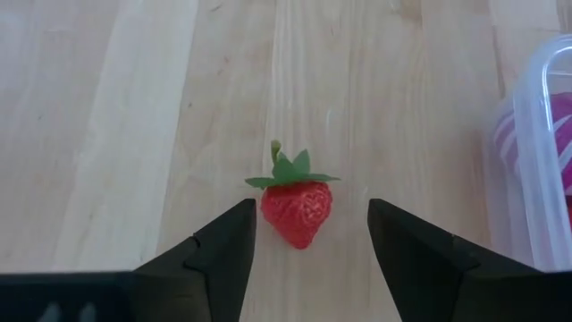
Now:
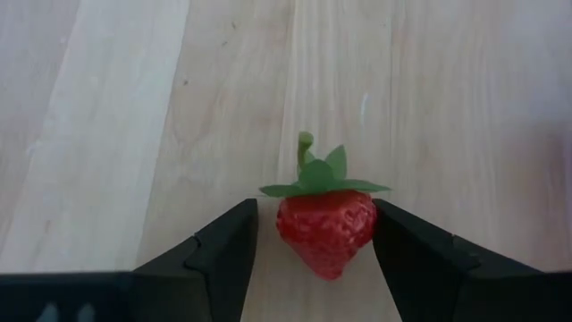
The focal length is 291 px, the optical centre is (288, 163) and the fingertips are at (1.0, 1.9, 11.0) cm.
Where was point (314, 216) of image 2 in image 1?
[285, 200]
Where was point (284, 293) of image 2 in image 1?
[269, 263]
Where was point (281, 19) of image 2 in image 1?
[262, 51]
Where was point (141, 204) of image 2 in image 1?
[160, 200]
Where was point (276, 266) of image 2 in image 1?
[262, 241]
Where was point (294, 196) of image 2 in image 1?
[272, 186]
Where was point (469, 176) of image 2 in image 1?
[410, 171]
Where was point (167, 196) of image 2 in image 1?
[179, 192]
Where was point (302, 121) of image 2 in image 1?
[280, 131]
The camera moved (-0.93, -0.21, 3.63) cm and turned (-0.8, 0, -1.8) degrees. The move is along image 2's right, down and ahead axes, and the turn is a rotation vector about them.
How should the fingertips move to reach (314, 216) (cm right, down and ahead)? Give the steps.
In image 1: (285, 200)
Lens distortion: small
With the camera's turn undone = (285, 200) rotated by (0.8, 0, 1.8) degrees = (284, 196)
Parallax in x = 284 - 314 = -30 px
Pixels from centre = 284 - 288 = -4 px
Depth = (focal length * move right - pixels from centre * move ahead) / parallax = (291 * (-0.93) - (-4) * 3.63) / (-30) = (-270.63 - (-14.52)) / (-30) = -256.11 / (-30) = 8.5 cm
Right of the camera = (x - centre x) * depth / focal length = (314 - 288) * 8.5 / 291 = 0.8 cm
Down from the camera = (y - centre y) * depth / focal length = (216 - 163) * 8.5 / 291 = 1.5 cm
Offset = (right, down, depth) - fingertips = (0.8, 1.5, 8.5) - (1.0, 1.9, 11.0) = (-0.2, -0.4, -2.5) cm
Between the fingers? maybe
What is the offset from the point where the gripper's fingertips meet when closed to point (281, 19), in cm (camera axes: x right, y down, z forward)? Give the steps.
In image 1: (262, 51)
Lens distortion: small
With the camera's turn undone = (262, 51) rotated by (0.8, 0, 1.8) degrees = (265, 46)
Parallax in y = 46 - 19 = 27 px
Pixels from centre = 46 - 163 = -117 px
Depth = (focal length * move down - pixels from centre * move ahead) / parallax = (291 * (-0.21) - (-117) * 3.63) / 27 = (-61.11 - (-424.71)) / 27 = 363.6 / 27 = 13.5 cm
Right of the camera = (x - centre x) * depth / focal length = (281 - 288) * 13.5 / 291 = -0.3 cm
Down from the camera = (y - centre y) * depth / focal length = (19 - 163) * 13.5 / 291 = -6.7 cm
Offset = (right, down, depth) - fingertips = (-0.3, -6.7, 13.5) - (1.0, 1.9, 11.0) = (-1.3, -8.6, 2.5) cm
Between the fingers? no
